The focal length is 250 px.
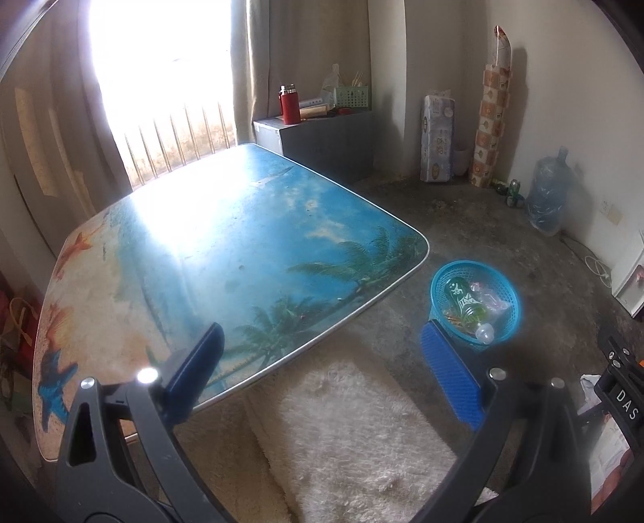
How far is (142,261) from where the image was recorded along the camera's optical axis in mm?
278

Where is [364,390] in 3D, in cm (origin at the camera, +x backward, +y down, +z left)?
(-17.7, 10.7, -3.3)

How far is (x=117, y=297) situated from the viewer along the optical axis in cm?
23.1

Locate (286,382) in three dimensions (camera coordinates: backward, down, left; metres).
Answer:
(-0.181, 0.102, 0.030)

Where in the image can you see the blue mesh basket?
(475, 306)

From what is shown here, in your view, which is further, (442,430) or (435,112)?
(435,112)

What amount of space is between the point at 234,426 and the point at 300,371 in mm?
132

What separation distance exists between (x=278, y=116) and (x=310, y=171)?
0.98 meters

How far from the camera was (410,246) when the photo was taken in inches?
10.53

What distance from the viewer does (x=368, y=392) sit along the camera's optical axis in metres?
0.18

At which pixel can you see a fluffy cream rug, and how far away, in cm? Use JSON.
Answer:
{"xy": [354, 435], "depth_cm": 14.9}

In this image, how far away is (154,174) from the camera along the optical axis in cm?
179.1

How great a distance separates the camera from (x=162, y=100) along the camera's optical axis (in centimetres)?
142.3

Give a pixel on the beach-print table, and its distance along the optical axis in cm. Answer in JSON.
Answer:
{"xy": [226, 241], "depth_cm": 29.5}

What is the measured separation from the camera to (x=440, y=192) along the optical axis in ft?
4.12

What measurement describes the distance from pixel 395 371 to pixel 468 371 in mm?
619

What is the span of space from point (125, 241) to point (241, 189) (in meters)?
0.23

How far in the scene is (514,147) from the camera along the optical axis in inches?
43.11

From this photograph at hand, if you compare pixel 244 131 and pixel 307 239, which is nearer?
pixel 307 239

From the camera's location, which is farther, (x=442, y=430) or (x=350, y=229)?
(x=442, y=430)
